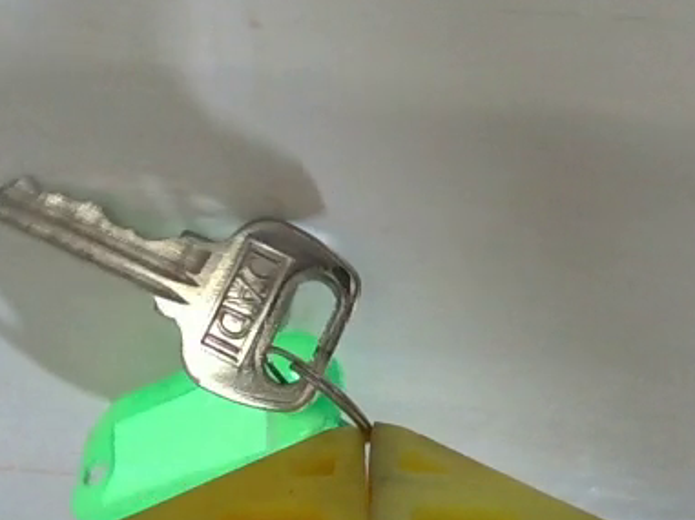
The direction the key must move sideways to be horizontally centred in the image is right.
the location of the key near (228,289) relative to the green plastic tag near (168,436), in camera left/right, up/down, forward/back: 0.4in to the right, 0.9in up and 0.4in back
